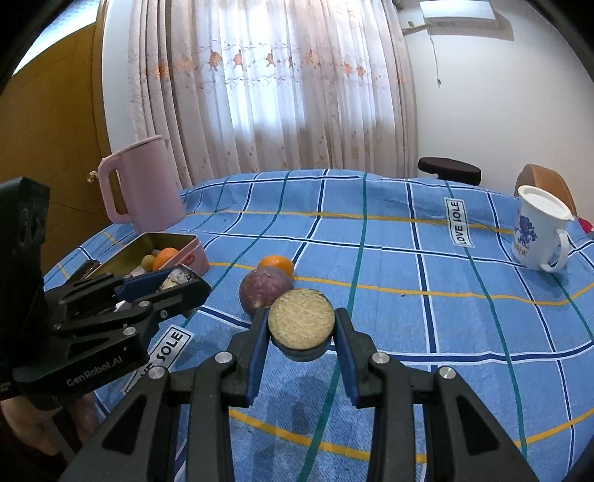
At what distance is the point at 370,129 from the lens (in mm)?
1605

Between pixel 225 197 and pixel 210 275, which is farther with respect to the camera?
pixel 225 197

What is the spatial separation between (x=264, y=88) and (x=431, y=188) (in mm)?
1168

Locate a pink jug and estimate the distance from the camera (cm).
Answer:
[145, 182], 39.5 cm

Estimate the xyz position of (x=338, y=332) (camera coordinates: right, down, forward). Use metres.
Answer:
(0.018, 0.036, 0.102)

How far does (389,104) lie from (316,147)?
0.980m

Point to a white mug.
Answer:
(538, 230)

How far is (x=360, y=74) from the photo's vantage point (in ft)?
4.307

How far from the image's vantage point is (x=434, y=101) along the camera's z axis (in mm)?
1632

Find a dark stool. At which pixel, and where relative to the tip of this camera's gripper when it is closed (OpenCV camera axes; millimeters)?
(449, 169), offset (1234, -745, 1348)

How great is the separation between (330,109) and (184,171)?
1.011 meters

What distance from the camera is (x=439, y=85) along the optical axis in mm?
1494

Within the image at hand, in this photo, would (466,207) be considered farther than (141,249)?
No

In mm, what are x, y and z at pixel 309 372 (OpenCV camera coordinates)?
(8, 89, 157)

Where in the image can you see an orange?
[277,264]

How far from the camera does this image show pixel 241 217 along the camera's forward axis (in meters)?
0.423

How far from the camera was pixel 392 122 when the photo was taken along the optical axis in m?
1.667

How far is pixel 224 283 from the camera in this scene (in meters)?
0.258

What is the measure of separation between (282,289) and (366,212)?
228 millimetres

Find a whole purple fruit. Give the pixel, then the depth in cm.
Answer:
[264,287], 18.4 cm

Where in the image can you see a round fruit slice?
[302, 320]

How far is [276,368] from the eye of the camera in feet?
0.530
